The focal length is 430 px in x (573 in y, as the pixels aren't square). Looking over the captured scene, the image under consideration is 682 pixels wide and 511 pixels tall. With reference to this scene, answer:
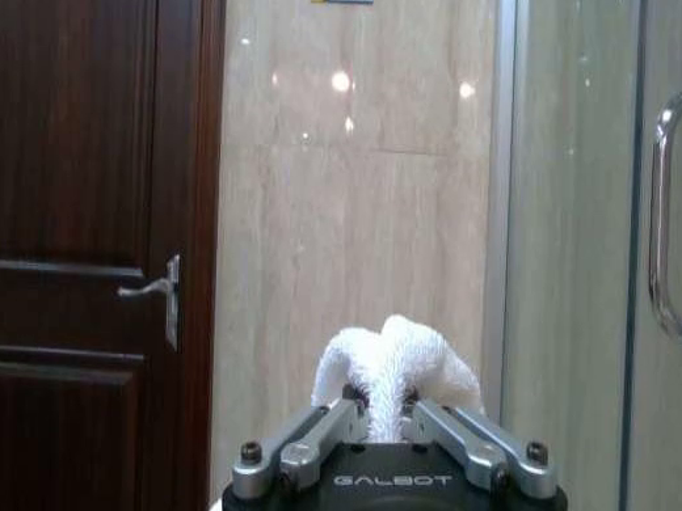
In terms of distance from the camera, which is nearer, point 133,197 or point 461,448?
point 461,448

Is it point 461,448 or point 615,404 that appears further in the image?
point 615,404

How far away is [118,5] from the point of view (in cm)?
91.6

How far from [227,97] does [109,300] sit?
41.6 cm

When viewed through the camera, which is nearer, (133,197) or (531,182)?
(531,182)

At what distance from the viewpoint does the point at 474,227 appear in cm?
77.1

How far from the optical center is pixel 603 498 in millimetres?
423

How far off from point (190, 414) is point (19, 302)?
1.489 feet

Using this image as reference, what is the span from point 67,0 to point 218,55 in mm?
399

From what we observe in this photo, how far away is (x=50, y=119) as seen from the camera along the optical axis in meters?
0.924

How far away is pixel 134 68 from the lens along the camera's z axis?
913 mm

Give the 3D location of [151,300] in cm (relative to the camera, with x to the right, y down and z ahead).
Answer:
(-39.2, 7.1, 90.9)

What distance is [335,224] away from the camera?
2.588 feet

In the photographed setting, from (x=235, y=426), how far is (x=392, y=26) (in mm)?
623

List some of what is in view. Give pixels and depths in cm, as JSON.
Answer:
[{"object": "white towel", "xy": [391, 367], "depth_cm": 18.9}]

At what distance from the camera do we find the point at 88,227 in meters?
0.919

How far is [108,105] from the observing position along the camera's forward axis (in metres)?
0.916

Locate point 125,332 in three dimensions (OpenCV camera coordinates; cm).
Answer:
(-44.9, 12.1, 91.4)
